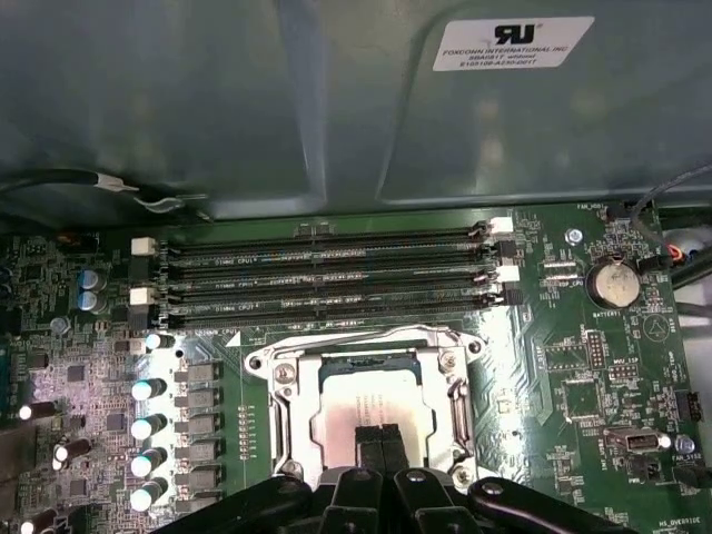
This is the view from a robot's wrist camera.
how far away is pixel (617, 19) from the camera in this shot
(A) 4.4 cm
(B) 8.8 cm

B

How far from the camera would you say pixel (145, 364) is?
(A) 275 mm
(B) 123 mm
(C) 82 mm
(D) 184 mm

D

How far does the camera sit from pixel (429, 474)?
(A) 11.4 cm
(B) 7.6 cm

A

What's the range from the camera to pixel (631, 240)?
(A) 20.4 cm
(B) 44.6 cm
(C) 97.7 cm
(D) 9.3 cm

A

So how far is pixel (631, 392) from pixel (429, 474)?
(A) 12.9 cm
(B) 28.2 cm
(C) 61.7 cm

A

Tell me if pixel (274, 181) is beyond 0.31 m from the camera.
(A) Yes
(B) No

B

